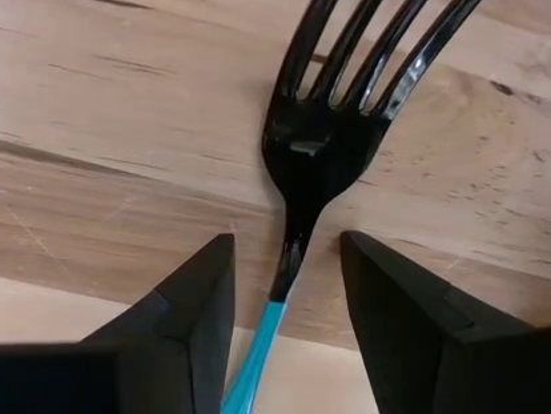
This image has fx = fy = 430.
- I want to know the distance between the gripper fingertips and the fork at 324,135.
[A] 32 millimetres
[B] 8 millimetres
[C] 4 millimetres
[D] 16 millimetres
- A
